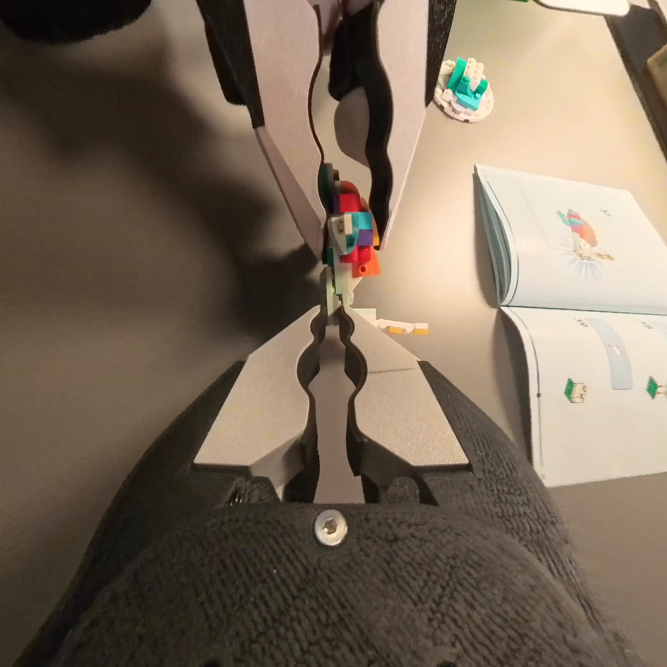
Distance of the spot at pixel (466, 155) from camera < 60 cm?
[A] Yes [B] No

A

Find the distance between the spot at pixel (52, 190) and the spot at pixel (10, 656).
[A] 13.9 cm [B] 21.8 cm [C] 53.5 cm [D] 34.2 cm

B

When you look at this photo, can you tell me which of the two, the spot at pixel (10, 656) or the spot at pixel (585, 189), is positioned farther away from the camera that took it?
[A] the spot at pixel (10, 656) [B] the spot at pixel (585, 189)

B

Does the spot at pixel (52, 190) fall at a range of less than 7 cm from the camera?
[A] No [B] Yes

A

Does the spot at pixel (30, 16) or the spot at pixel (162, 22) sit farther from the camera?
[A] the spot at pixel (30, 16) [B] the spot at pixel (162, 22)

B

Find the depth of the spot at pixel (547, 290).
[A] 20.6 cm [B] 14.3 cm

A

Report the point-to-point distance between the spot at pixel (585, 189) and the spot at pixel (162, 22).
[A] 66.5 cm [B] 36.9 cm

B

